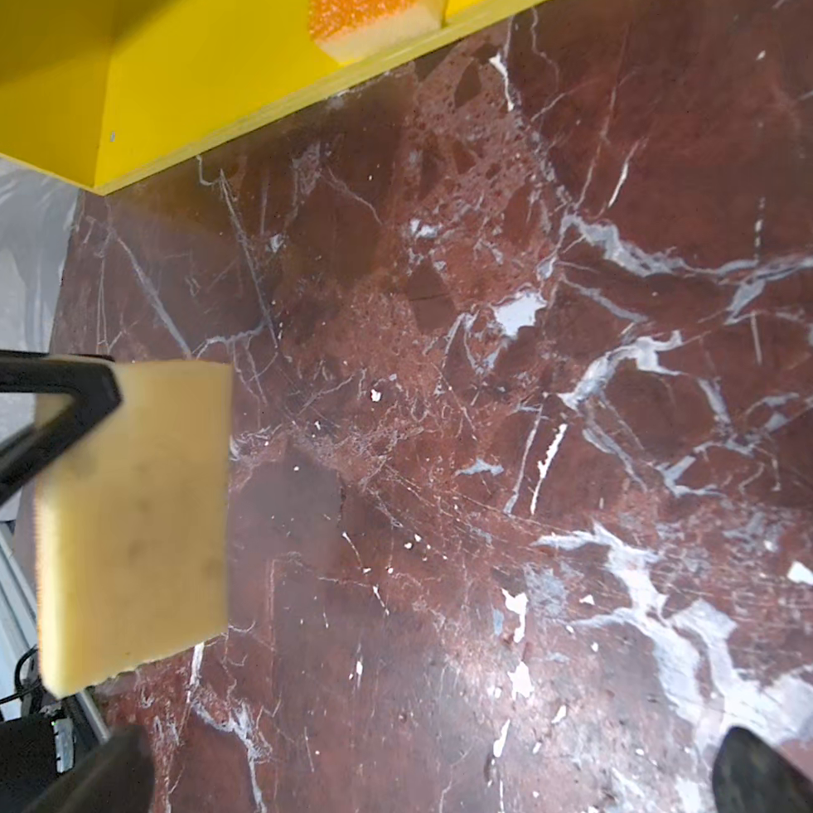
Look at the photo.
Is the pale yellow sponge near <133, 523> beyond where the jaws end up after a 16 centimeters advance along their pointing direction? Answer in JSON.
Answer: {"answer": false}
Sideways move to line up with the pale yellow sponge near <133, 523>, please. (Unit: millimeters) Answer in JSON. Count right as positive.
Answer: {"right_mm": -109}
